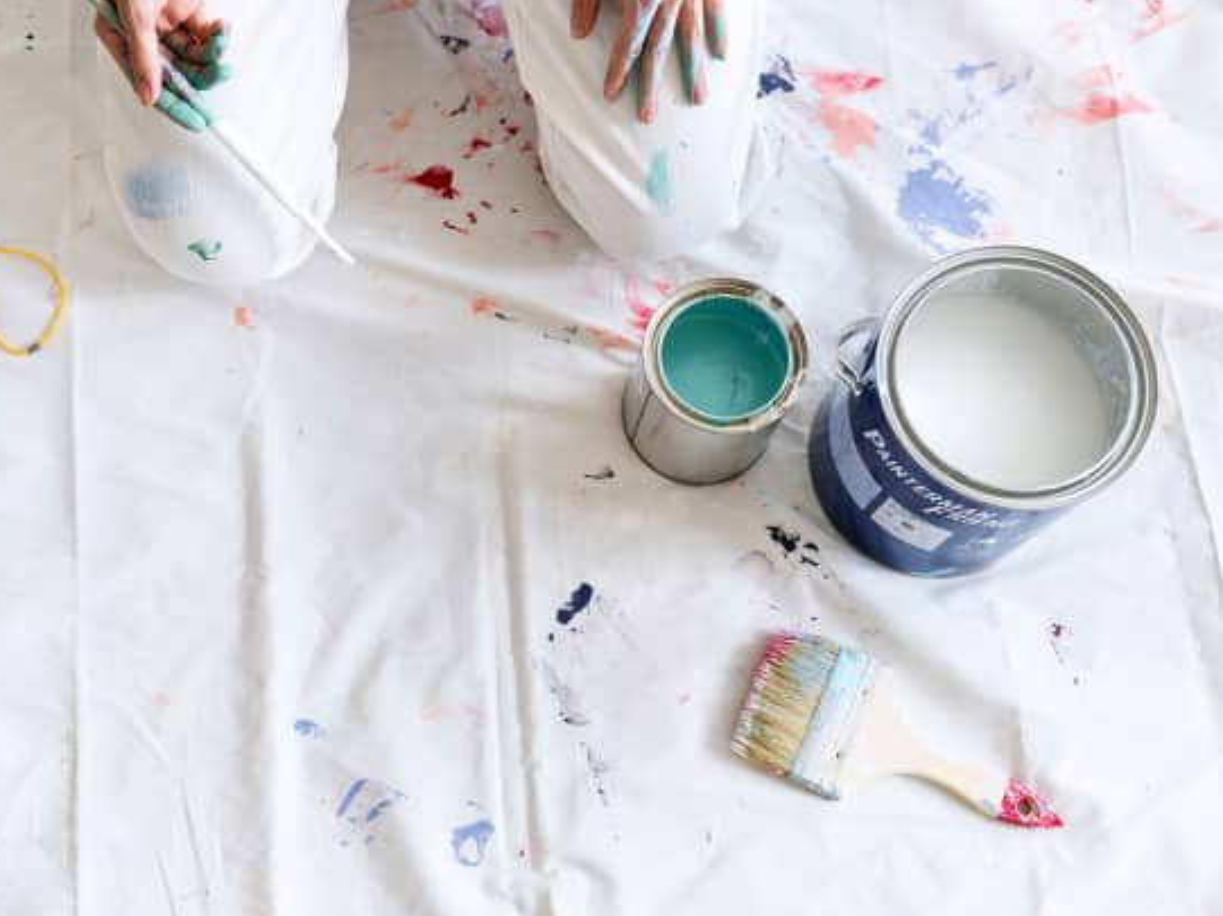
<question>Distance of the white handled paintbrush @ column 184, row 91 from the lens?
A. 1.22 m B. 2.10 m</question>
<answer>A</answer>
<question>What's the distance to the silver metal can rim @ column 1111, row 310 from the camera position?
A. 0.60 m B. 0.30 m C. 0.15 m D. 1.21 m</question>
<answer>D</answer>
<question>What's the camera depth reading for the spot at pixel column 236, row 835?
A. 0.34 m B. 0.65 m C. 2.46 m D. 1.27 m</question>
<answer>D</answer>
<question>Straight-line distance, the open paint can @ column 982, row 410 to the silver metal can rim @ column 1111, row 310?
A. 0.13 m B. 0.09 m</question>
<answer>B</answer>
<question>How far from the camera would you say the open paint can @ column 982, row 410 is?
A. 0.41 m B. 0.60 m C. 0.86 m D. 1.24 m</question>
<answer>D</answer>
